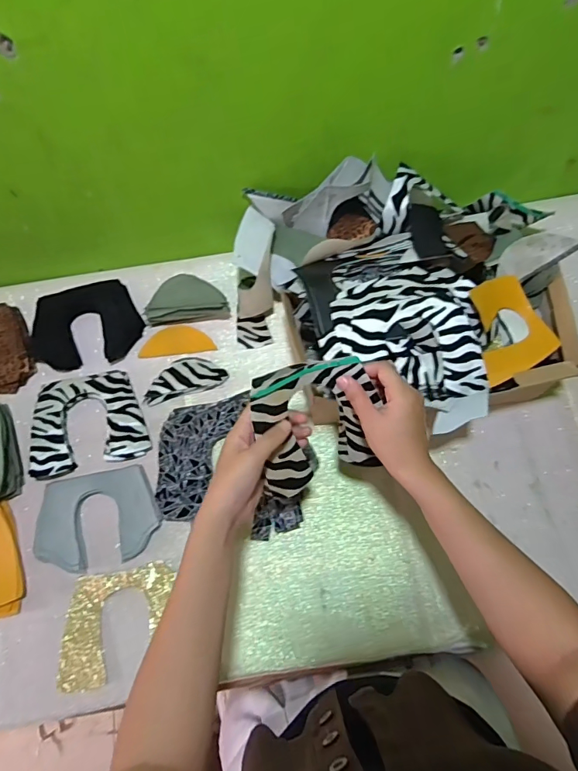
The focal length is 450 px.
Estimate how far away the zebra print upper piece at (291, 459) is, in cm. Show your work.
Endpoints: (292, 364), (291, 497)
Real span ≈ 13.6 cm
Span in pixels = sqrt((292 - 291)^2 + (497 - 364)^2) = 133 px
Distance = focal length * real span / span in pixels = 450 * 13.6 / 133 = 46.0 cm
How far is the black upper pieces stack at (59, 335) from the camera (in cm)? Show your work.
Endpoints: (32, 325), (145, 325)
Real span ≈ 17.1 cm
Span in pixels = 145 - 32 = 113 px
Distance = focal length * real span / span in pixels = 450 * 17.1 / 113 = 68.1 cm
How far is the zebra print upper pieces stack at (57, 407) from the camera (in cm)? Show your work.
Endpoints: (29, 443), (144, 416)
Real span ≈ 16.3 cm
Span in pixels = sqrt((144 - 29)^2 + (443 - 416)^2) = 118 px
Distance = focal length * real span / span in pixels = 450 * 16.3 / 118 = 62.2 cm
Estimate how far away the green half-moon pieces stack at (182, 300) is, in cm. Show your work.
Endpoints: (144, 311), (228, 303)
Real span ≈ 12.9 cm
Span in pixels = sqrt((228 - 144)^2 + (311 - 303)^2) = 84 px
Distance = focal length * real span / span in pixels = 450 * 12.9 / 84 = 69.1 cm
